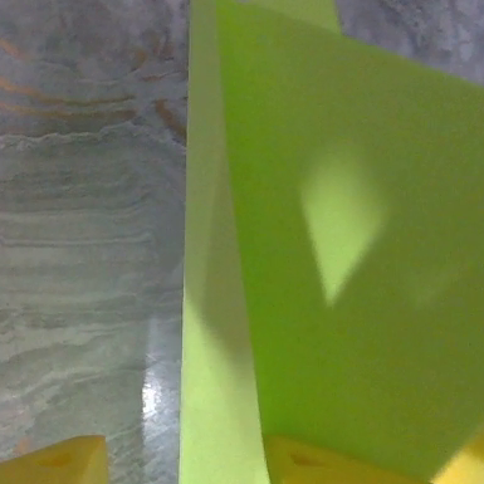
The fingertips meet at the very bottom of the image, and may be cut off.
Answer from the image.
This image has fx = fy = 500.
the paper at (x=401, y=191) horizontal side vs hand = right
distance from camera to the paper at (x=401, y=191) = 8 cm
